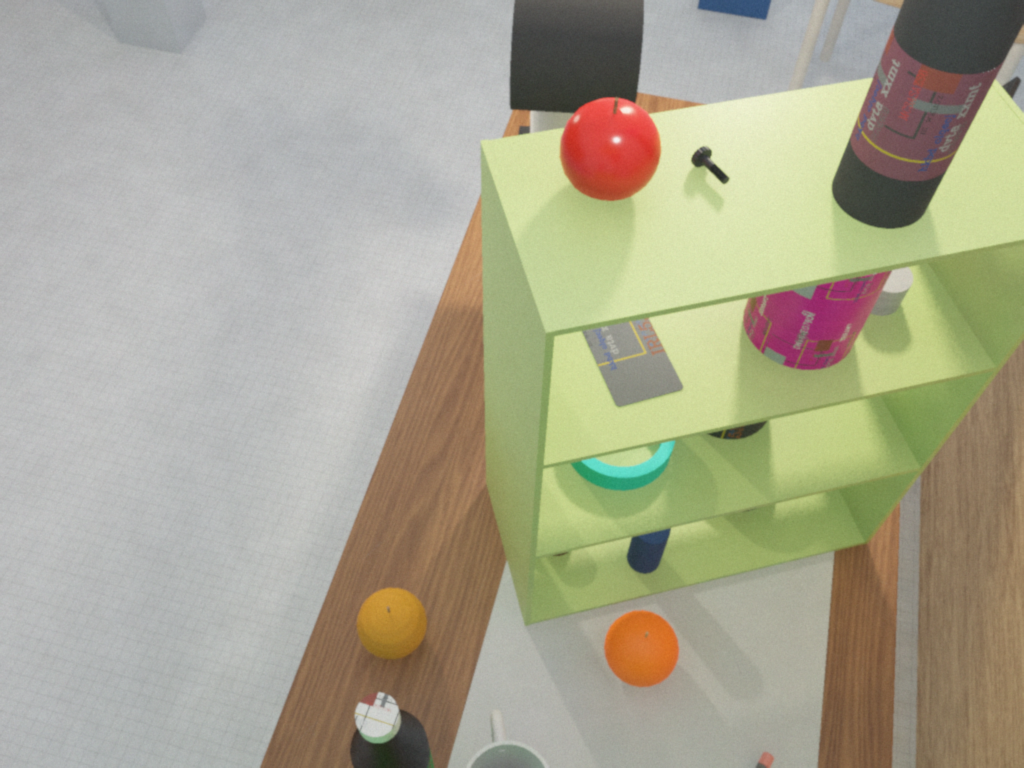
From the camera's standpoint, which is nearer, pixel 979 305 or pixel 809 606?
pixel 979 305

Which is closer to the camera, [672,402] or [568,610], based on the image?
[672,402]

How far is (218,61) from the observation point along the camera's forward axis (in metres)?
2.412

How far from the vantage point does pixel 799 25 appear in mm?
2529

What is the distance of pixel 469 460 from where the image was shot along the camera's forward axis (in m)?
1.038

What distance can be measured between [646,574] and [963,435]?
0.890 metres

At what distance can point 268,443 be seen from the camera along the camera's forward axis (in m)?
1.791

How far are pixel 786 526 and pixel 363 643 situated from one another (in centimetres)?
44.4

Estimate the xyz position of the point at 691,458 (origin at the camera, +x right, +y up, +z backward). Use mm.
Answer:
(161, -67, -856)

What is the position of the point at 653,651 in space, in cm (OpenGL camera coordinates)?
(12.7, -24.0, -85.8)

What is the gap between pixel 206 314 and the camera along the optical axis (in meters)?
1.960

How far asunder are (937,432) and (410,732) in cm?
50.1

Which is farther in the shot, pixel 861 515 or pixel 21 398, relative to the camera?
pixel 21 398

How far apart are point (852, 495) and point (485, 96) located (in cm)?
164.5

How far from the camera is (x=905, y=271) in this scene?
0.740 meters

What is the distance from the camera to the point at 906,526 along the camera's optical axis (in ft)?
5.623

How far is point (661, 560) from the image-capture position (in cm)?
96.8
